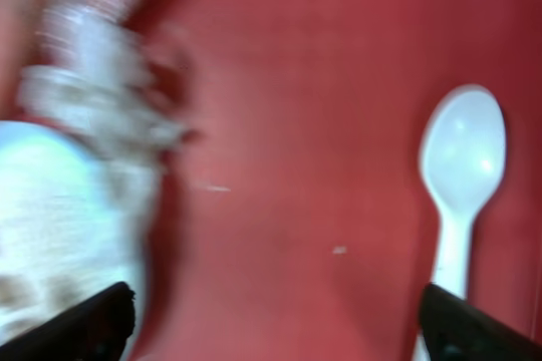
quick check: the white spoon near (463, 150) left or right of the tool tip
right
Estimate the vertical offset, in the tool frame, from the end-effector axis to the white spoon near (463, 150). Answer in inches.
up: 1.0 in
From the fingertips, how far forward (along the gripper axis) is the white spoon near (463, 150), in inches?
~2.4 in
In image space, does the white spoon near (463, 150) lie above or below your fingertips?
above
